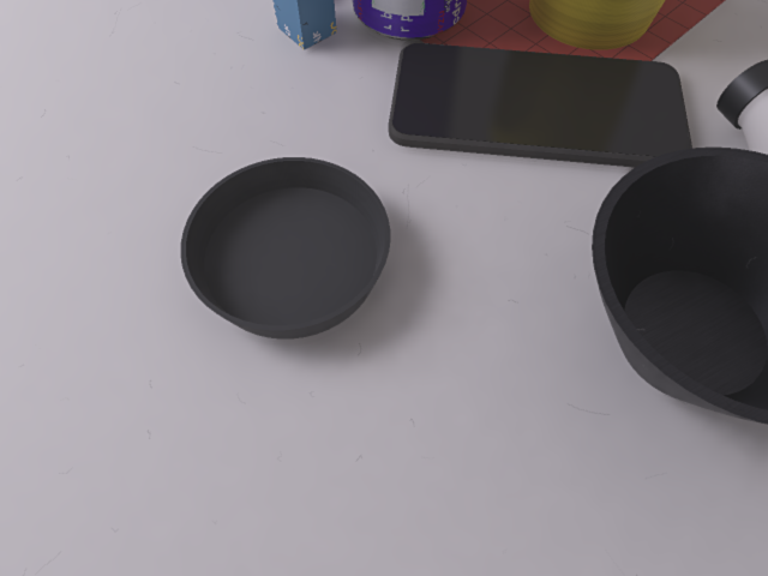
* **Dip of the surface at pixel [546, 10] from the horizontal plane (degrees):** 82 deg
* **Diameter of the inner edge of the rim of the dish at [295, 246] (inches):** 3.3 inches
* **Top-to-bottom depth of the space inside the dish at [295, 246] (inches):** 0.6 inches
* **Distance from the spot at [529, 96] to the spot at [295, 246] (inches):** 5.7 inches
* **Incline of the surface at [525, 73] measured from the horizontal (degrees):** 0 deg
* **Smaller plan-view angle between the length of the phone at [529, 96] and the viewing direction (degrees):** 83 deg
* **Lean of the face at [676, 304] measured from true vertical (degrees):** 90 deg
